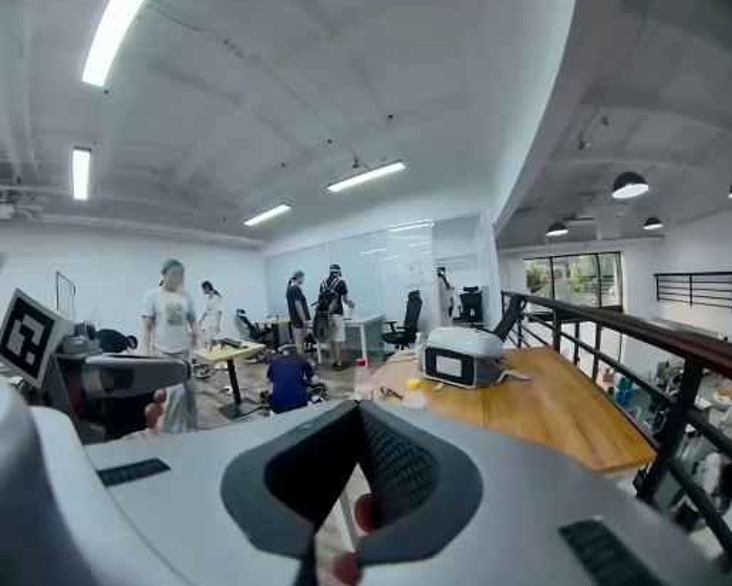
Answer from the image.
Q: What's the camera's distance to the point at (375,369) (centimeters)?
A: 328.9 cm
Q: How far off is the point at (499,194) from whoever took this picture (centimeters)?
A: 260.0 cm
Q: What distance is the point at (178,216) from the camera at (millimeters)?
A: 3603 mm
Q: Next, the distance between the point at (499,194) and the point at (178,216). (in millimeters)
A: 6011 mm
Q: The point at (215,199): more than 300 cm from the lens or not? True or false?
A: true
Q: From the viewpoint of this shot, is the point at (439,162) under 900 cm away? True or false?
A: true
